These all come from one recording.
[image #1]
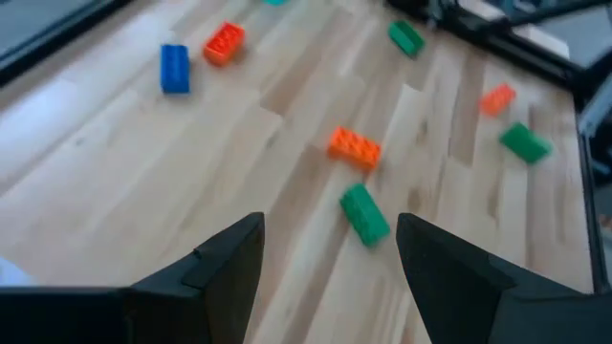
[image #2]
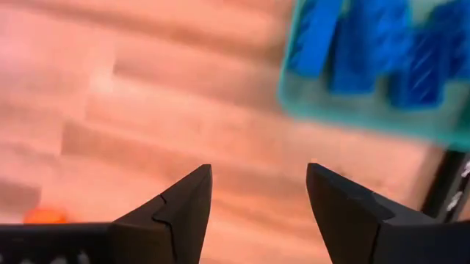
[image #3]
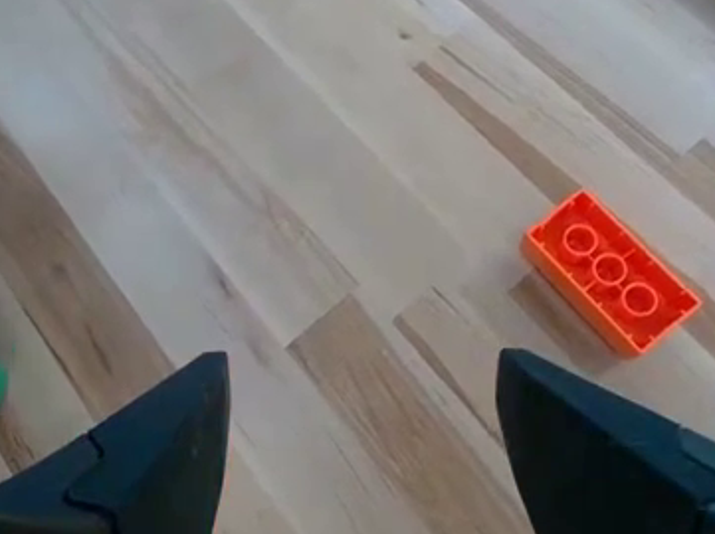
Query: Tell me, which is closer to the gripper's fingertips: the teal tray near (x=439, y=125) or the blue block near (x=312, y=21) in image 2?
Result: The blue block
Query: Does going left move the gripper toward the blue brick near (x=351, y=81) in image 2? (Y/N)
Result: N
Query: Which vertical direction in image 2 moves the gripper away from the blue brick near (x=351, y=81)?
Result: Down
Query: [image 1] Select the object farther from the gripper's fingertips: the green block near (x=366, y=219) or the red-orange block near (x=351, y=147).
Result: The red-orange block
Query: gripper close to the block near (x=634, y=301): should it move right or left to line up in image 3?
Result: Right
